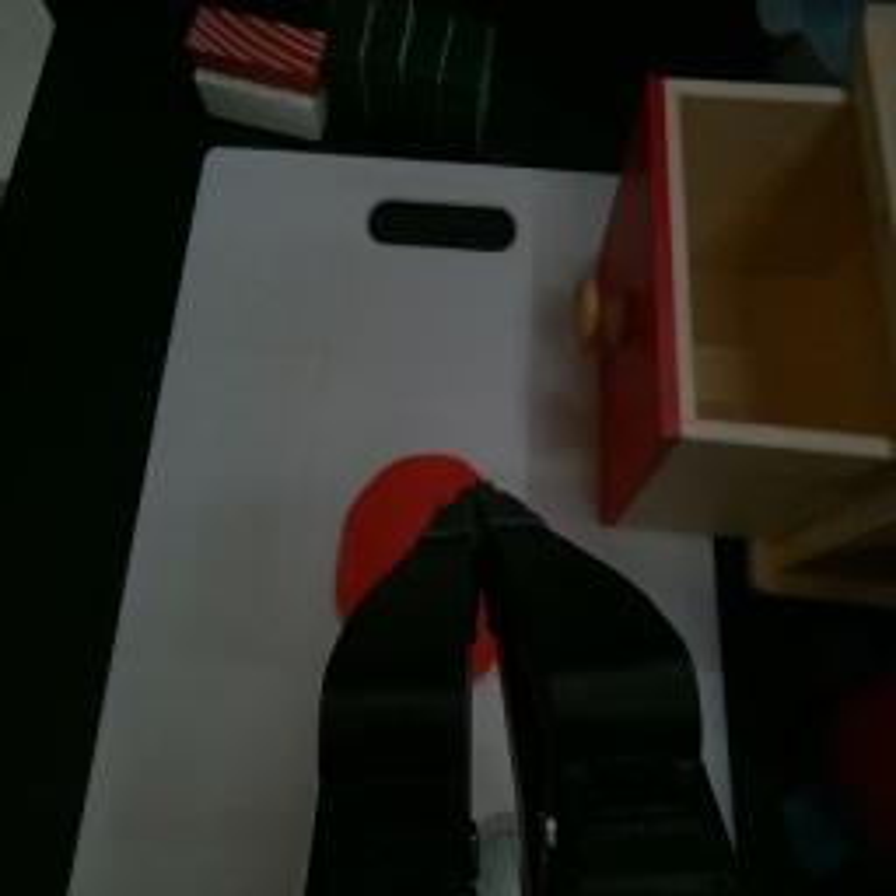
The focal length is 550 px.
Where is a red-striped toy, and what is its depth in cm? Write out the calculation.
Location: (253, 47)
Opposite edges: (190, 57), (320, 87)
Size in the image = sqrt((320 - 190)**2 + (87 - 57)**2) = 133 px
Real size ~ 7.9 cm
Distance = focal length * real size / size in the image = 550 * 7.9 / 133 = 32.7 cm
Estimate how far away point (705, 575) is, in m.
0.266
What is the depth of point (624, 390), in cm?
23.2
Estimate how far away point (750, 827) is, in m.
0.238
